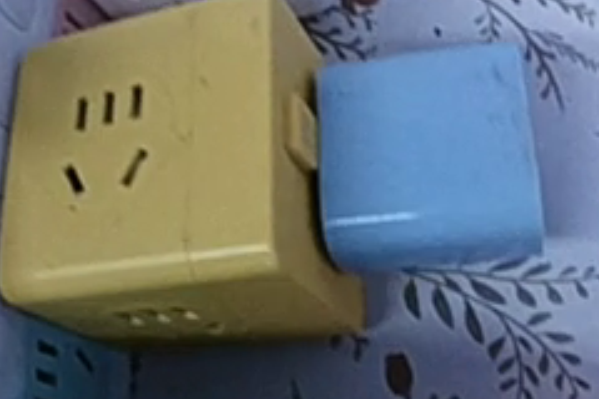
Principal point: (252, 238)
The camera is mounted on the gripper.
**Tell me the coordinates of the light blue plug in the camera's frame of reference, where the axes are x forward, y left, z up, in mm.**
157, -34, 15

